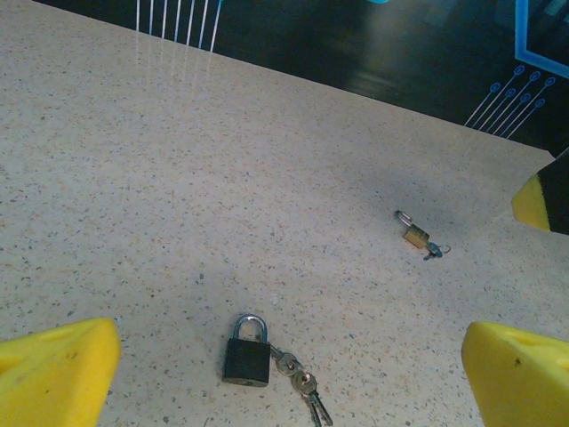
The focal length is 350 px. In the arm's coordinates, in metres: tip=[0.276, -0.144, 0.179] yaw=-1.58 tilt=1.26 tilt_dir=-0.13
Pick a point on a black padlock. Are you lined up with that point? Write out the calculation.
Black padlock: pixel (246, 352)
Going straight down, the gripper lands: below the picture
Error right in the picture ~ 0.024 m
Error up in the picture ~ 0.059 m
Picture right, in the arm's axes = (cos(yaw), sin(yaw)) = (cos(-1.58), sin(-1.58)) = (-0.009, -1.000)
Picture up, in the arm's axes = (-sin(yaw), cos(yaw)) = (1.000, -0.009)
Move = error right * picture right + error up * picture up = 0.024 * (-0.009, -1.000) + 0.059 * (1.000, -0.009) = (0.059, -0.025) m
Target = tip + move = (0.276, -0.144) + (0.059, -0.025) = (0.335, -0.169) m
Length of the move = sqrt(0.059**2 + (-0.025)**2) = 0.064 m
Lined up (within 0.02 m)? 0.064 >= 0.02, so no
